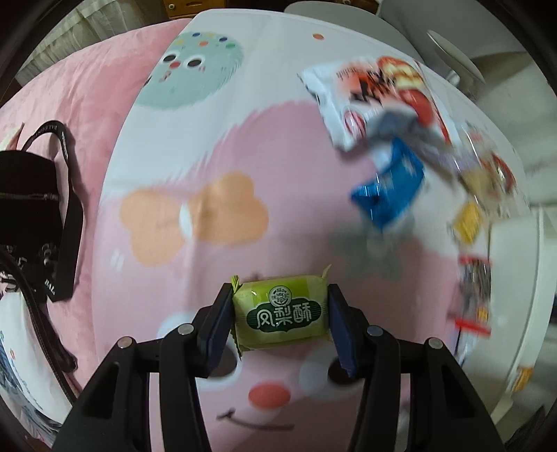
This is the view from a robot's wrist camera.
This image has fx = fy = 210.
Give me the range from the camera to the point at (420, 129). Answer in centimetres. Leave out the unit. 11.3
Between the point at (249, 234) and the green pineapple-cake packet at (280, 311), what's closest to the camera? green pineapple-cake packet at (280, 311)
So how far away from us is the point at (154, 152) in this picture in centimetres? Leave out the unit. 13.6
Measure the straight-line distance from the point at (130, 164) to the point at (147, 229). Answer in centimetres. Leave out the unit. 5.6
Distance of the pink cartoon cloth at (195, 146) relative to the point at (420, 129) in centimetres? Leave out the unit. 16.4
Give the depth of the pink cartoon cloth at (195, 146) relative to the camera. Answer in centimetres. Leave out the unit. 13.9
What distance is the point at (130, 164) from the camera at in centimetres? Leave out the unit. 13.3
